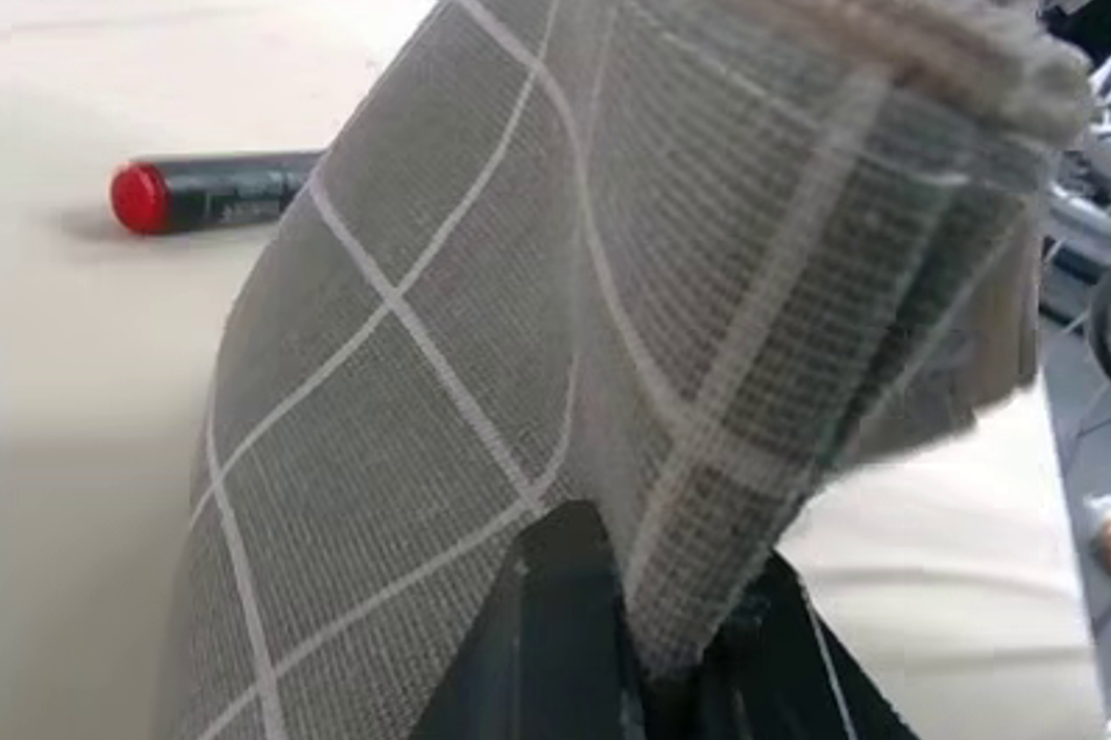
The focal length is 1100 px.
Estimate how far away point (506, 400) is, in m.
0.11
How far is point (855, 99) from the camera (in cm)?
6.2
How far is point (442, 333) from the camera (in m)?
0.13
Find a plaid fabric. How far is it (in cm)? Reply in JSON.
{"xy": [649, 247], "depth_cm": 7.3}
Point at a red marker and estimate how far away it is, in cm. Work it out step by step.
Location: (166, 196)
Opposite edges: (215, 159), (218, 228)
Size in the image = √((218 − 215)² + (228 − 159)²) = 69 px
True size ≈ 1.9 cm
Distance from the camera = focal length × true size ÷ size in the image = 1100 × 1.9 ÷ 69 = 30.3 cm
